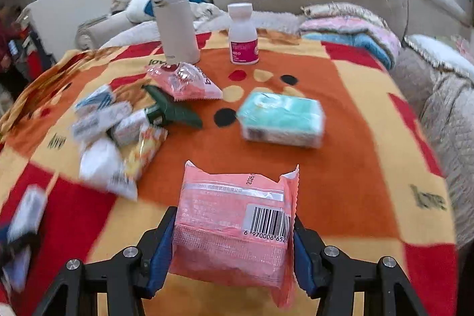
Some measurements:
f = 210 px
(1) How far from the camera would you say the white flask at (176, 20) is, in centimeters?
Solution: about 28.6 centimeters
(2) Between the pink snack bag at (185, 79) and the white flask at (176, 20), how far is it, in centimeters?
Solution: about 15.7 centimeters
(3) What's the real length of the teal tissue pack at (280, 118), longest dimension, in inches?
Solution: about 3.3 inches
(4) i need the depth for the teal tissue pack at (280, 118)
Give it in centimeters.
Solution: about 18.5 centimeters
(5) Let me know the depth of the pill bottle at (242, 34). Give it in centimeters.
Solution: about 29.1 centimeters
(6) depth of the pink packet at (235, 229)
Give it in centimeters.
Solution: about 8.8 centimeters
